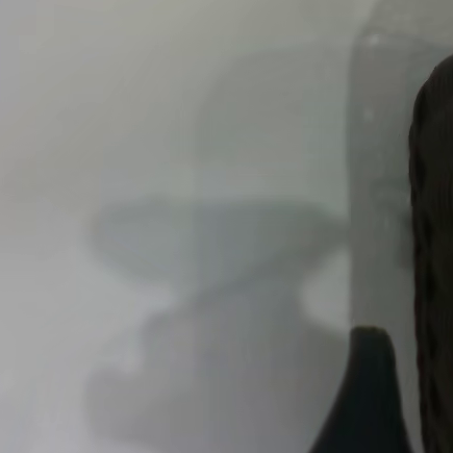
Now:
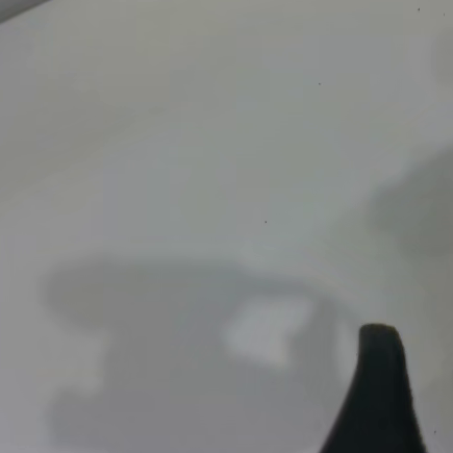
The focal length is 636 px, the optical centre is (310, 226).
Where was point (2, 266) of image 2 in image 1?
out of view
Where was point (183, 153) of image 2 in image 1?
[109, 46]
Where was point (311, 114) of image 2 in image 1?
[284, 13]
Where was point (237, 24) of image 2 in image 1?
out of view
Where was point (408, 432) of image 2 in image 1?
on the gripper
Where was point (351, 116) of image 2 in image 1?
[336, 21]
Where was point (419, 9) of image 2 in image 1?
out of view
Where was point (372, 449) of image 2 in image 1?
on the gripper
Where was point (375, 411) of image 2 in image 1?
on the gripper
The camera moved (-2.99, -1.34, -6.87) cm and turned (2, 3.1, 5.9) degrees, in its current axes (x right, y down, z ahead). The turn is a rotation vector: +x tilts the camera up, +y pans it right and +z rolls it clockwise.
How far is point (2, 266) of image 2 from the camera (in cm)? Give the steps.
In image 1: out of view, so can't triangulate
Estimated depth ~ 26.7 cm
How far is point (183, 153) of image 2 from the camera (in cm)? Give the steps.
In image 1: (109, 46)
Lens distortion: small
Without the rotation = (109, 46) rotated by (-2, -3.1, -5.9) degrees = (56, 90)
Disparity in x = 56 - 183 = -127 px
Pixels from centre = 56 - 310 = -254 px
Depth = (focal length * move right - pixels from centre * move ahead) / disparity = (636 * (-2.99) - (-254) * (-6.87)) / (-127) = (-1901.64 - 1744.98) / (-127) = -3646.62 / (-127) = 28.7 cm
